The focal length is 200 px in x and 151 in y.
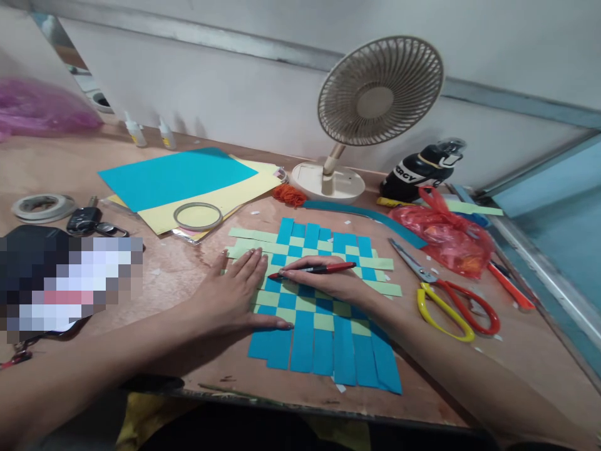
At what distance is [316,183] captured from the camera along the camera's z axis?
47.5cm

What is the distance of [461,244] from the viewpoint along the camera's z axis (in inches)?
17.21

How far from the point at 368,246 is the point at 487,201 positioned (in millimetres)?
580

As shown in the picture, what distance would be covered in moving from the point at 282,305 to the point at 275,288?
3.2 centimetres

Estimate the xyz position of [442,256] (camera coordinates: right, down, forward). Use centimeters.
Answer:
(28.9, 8.5, 44.7)

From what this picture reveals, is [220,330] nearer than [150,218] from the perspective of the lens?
Yes

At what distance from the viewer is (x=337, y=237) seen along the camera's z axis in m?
0.420

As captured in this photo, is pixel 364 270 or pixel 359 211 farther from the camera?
pixel 359 211

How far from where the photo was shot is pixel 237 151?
553 mm

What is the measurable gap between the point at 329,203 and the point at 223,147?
1.268 ft

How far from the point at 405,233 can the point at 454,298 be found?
172 millimetres

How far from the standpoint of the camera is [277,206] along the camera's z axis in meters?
0.447

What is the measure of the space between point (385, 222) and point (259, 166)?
0.362m

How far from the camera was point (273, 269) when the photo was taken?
33.2cm

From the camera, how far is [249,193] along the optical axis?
0.430 metres

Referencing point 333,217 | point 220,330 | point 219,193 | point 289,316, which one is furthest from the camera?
point 333,217

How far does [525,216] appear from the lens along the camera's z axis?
73.9 cm

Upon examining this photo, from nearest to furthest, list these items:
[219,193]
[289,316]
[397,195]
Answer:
[289,316] < [219,193] < [397,195]

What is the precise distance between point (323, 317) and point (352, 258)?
149 millimetres

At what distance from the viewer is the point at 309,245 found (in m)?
0.389

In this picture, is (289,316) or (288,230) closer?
(289,316)

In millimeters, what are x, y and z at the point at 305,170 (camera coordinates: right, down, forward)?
(11, -185, 504)

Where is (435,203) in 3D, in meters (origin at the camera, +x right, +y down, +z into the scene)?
(0.288, -0.064, 0.463)
